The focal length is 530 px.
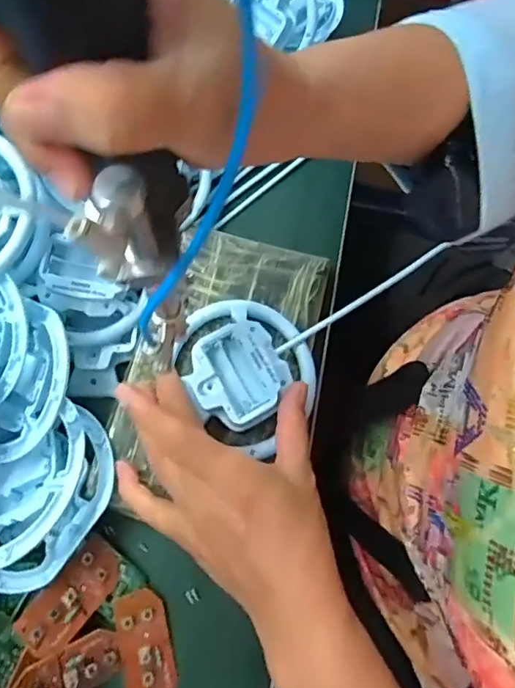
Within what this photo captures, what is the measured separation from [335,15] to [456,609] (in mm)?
452

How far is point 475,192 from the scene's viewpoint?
0.768 feet

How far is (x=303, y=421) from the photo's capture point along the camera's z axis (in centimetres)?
35.2

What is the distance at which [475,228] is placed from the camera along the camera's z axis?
0.787 feet

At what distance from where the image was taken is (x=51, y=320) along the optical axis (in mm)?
336

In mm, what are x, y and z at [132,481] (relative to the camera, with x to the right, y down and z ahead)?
(-79, 73, 354)

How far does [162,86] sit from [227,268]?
276mm

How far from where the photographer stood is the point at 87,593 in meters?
0.362

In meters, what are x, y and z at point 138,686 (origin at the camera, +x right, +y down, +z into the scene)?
(-0.071, 0.181, 0.361)

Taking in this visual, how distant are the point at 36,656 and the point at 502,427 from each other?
0.919ft

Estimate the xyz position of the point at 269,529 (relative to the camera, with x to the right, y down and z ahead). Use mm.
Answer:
(4, 86, 313)

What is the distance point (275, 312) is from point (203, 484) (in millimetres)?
128

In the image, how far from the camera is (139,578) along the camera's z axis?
14.77 inches

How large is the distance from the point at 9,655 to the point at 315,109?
1.119 ft

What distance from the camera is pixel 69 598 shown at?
353mm

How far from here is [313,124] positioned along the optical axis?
0.194 metres

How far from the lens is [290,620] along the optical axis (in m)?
0.315
